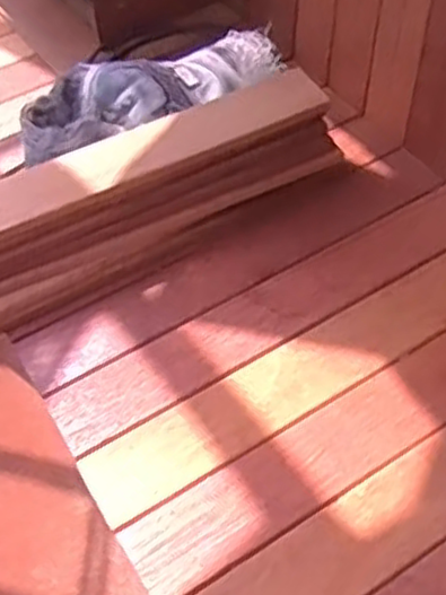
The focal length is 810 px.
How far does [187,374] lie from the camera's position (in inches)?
25.53

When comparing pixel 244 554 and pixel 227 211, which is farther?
pixel 227 211

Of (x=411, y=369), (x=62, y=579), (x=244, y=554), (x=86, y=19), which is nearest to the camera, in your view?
(x=244, y=554)

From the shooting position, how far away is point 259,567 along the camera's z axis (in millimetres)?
544

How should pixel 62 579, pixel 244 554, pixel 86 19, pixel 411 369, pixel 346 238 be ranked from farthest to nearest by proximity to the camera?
1. pixel 62 579
2. pixel 86 19
3. pixel 346 238
4. pixel 411 369
5. pixel 244 554

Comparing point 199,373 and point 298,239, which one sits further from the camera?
point 298,239

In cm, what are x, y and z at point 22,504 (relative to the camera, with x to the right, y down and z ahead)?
(-36.6, 37.8, 153.4)

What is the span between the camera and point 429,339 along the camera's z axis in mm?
646

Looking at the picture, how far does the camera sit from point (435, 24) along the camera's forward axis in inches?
27.75

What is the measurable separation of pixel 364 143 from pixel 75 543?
0.953m

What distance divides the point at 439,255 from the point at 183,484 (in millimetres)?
300

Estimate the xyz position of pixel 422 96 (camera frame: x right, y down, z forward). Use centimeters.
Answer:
(19.2, -19.3, 75.6)

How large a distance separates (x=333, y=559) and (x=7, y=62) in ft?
2.360

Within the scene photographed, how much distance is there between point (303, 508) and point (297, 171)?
32.5cm

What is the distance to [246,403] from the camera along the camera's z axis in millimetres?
625

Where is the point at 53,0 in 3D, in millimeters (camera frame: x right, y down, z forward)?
(-212, -372, 1015)

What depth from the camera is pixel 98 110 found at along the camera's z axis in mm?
818

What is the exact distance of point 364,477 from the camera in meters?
0.576

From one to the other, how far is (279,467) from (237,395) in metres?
0.070

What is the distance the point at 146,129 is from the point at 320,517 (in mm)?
372

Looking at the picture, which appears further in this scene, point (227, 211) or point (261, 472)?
point (227, 211)

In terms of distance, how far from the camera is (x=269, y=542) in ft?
1.823

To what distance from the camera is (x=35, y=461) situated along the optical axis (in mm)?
1583
